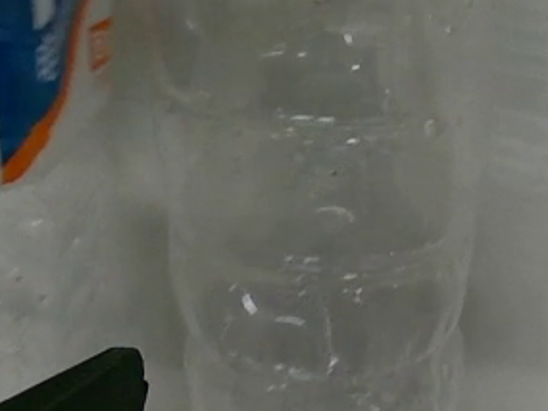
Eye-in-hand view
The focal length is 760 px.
What's the camera's distance to the surface at (485, 381)? Roughly is fine. Reply in plain English. -> 21 cm from the camera.
Of the surface at (0, 154) and the surface at (112, 196), which has the smaller depth? Reply in plain English. -> The surface at (0, 154).
Can you estimate how far the surface at (0, 154) is from the surface at (485, 381)? Roughly is fine. Reply in plain English. -> Straight line: 14 cm.
What's the depth of the surface at (525, 2) in this frame? Roughly is fine. Reply in plain English. -> Depth: 16 cm.
